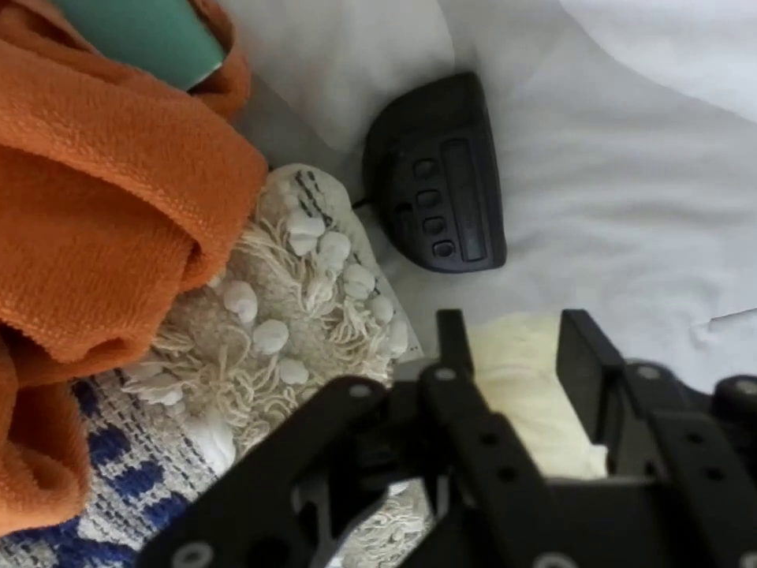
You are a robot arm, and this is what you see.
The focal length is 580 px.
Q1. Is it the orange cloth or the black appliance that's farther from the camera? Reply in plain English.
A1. Out of the orange cloth and the black appliance, the one further from the camera is the black appliance.

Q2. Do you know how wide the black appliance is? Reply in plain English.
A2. The width of the black appliance is 65 millimeters.

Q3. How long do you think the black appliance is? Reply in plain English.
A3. Along its longest axis, the black appliance measures 93 millimeters.

